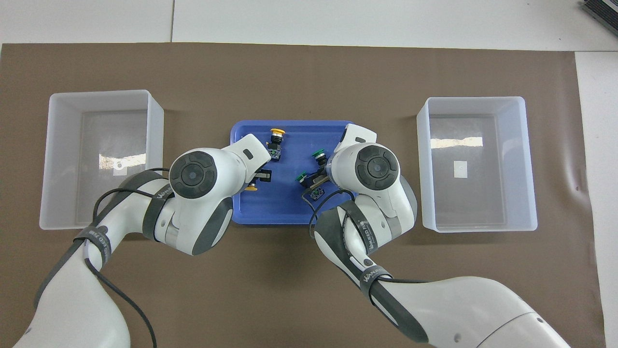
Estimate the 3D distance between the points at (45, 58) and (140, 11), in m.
0.297
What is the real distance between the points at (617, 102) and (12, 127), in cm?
165.3
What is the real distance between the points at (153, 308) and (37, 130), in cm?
56.6
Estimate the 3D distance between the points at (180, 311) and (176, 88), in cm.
58.0
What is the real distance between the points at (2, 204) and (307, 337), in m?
0.855
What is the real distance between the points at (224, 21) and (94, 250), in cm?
72.4
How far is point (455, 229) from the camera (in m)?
0.859
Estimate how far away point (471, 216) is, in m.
0.862
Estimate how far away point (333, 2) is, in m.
0.962
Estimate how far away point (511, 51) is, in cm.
93.2
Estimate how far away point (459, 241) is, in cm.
85.8
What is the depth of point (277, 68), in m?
0.925
